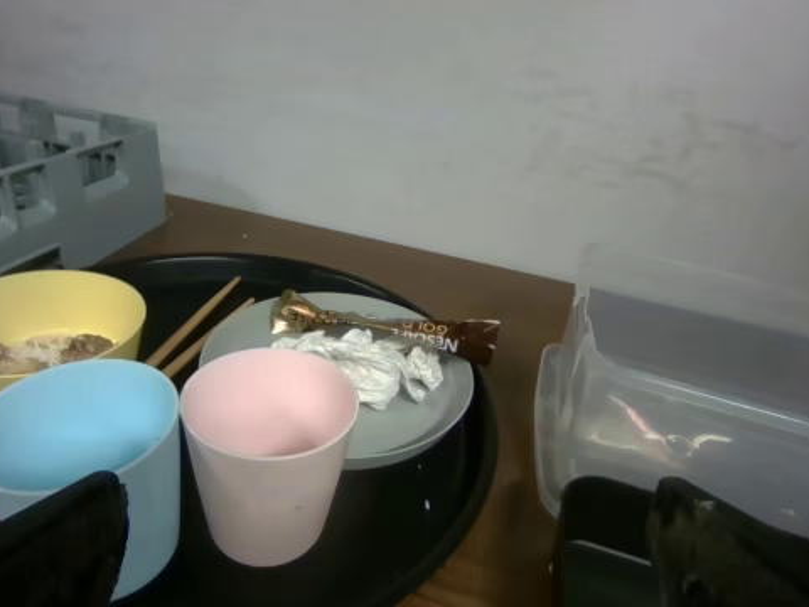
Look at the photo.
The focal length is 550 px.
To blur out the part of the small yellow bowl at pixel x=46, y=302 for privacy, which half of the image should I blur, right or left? left
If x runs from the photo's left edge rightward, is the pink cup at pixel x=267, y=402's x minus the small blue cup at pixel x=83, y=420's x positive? yes
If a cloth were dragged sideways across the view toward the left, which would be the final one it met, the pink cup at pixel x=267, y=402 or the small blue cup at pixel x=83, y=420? the small blue cup
